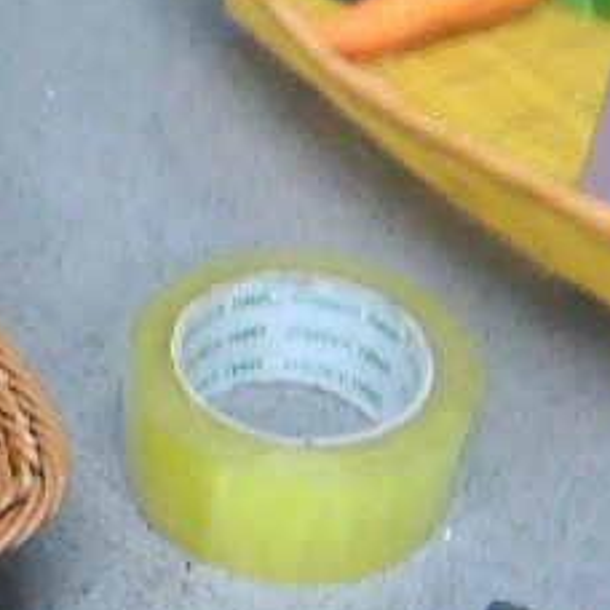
**i need the depth for the tape
Options: 3 inches | 15 inches | 7 inches | 2 inches**
15 inches

**Estimate the tape's real width, not how big it looks in the image.
Options: 9 inches | 13 inches | 4 inches | 6 inches**
4 inches

